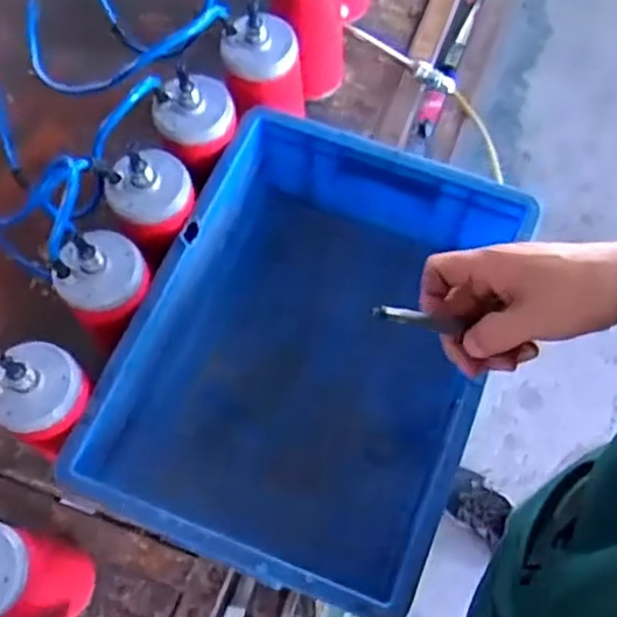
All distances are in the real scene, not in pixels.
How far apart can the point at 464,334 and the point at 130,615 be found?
0.408 metres

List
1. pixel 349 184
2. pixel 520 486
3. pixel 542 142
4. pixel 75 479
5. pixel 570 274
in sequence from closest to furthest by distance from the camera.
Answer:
pixel 570 274 → pixel 75 479 → pixel 349 184 → pixel 520 486 → pixel 542 142

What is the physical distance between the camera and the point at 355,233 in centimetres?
76.4

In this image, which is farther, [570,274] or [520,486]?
[520,486]

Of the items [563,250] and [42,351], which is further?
[42,351]

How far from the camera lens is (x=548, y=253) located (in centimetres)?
47.2

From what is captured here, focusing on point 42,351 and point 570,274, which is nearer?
point 570,274

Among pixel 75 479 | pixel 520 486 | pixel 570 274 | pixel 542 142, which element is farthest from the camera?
pixel 542 142

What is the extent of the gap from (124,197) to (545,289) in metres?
0.369

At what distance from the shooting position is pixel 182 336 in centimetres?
69.9

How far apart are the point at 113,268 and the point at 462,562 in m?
1.010

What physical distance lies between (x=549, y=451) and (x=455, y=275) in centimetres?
113.2

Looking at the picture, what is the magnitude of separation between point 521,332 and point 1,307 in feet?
1.884

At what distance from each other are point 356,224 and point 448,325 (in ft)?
0.973

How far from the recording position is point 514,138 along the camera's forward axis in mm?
1687

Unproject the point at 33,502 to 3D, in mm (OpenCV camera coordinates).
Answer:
(-266, 188, 684)

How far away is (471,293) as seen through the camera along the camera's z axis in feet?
1.629

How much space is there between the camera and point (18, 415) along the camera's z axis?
0.550 meters

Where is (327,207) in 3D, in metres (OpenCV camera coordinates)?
(0.020, -0.107, 0.767)

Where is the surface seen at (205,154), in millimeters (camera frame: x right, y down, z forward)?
(-97, -145, 685)

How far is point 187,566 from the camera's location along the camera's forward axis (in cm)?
65.3

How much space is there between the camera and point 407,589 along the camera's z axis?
1.677 feet

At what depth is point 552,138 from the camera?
1.712 m
